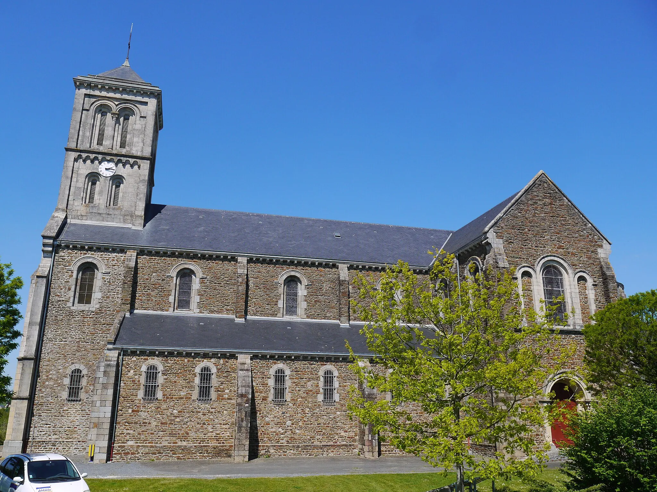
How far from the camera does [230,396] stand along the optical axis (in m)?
21.7

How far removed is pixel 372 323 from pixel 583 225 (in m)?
15.5

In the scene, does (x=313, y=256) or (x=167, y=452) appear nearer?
(x=167, y=452)

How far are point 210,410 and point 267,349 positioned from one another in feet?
11.1

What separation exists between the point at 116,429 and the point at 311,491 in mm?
9306

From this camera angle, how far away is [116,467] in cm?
1845

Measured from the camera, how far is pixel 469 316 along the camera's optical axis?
13195 millimetres

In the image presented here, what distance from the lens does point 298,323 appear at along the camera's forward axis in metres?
25.5

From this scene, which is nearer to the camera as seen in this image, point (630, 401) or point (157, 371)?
point (630, 401)

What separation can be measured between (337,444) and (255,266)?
30.7 ft

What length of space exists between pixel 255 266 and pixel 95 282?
7517mm

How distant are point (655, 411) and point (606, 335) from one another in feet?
22.8

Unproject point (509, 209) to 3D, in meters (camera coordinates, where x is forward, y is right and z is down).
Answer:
(23.94, 8.41, -1.68)

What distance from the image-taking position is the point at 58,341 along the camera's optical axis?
22.8 meters

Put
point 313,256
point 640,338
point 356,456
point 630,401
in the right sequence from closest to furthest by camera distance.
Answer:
1. point 630,401
2. point 640,338
3. point 356,456
4. point 313,256

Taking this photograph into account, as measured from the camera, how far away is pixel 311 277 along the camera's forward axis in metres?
26.7

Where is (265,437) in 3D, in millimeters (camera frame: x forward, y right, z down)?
(21672, -2665, 8063)

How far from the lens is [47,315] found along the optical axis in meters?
23.1

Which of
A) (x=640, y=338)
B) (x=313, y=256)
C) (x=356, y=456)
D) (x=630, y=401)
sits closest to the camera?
(x=630, y=401)

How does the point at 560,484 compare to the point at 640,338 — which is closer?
the point at 560,484

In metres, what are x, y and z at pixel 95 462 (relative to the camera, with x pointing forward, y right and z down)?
(19.14, -8.67, 8.04)

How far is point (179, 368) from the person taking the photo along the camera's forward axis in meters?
21.5

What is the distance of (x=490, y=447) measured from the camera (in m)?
21.0
